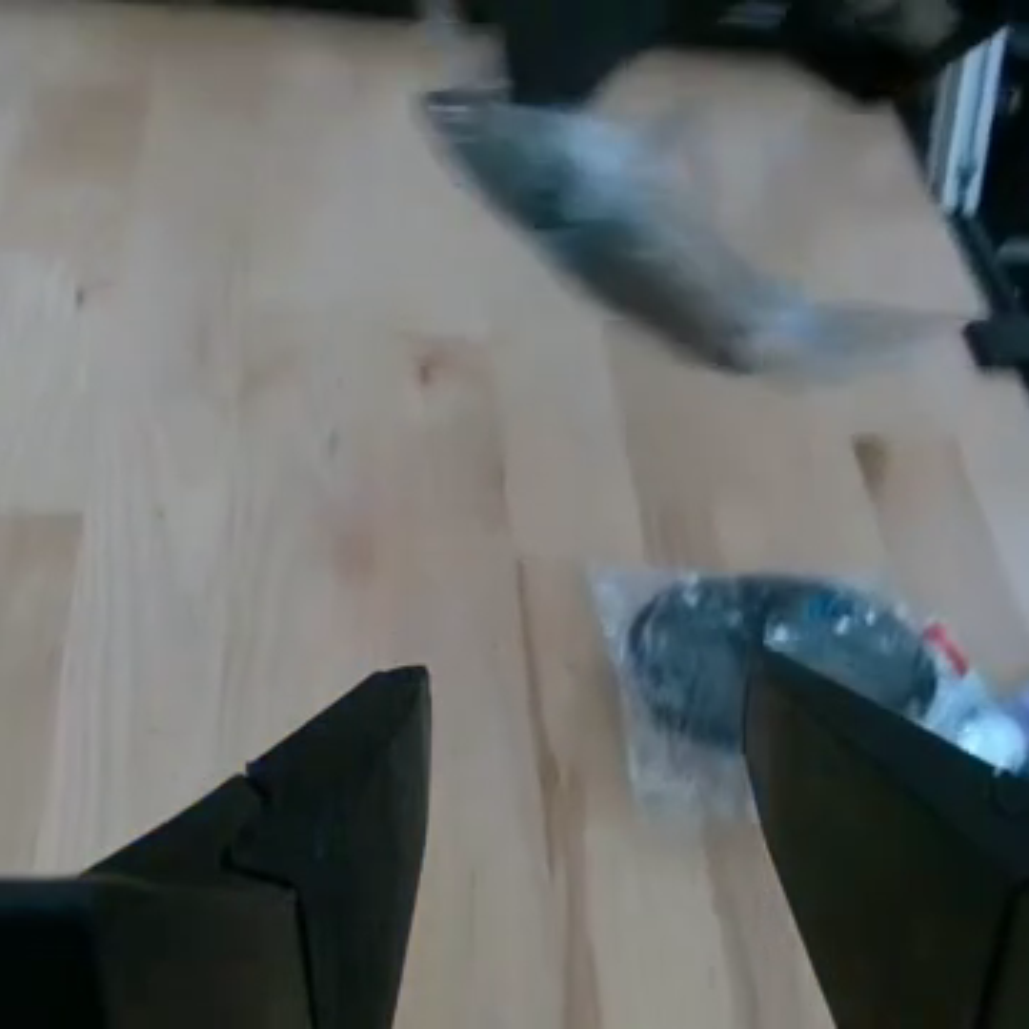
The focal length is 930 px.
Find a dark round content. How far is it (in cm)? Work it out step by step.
Position in the image: (707, 624)
Endpoints: (635, 680), (910, 626)
Span in the image = √((910 - 635)² + (680 - 626)²) = 280 px
Physical span ≈ 9.1 cm
Depth = focal length × physical span / span in the image = 930 × 9.1 / 280 = 30.2 cm
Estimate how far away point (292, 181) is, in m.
0.389
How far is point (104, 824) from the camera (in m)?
0.251
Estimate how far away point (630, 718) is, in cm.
29.1
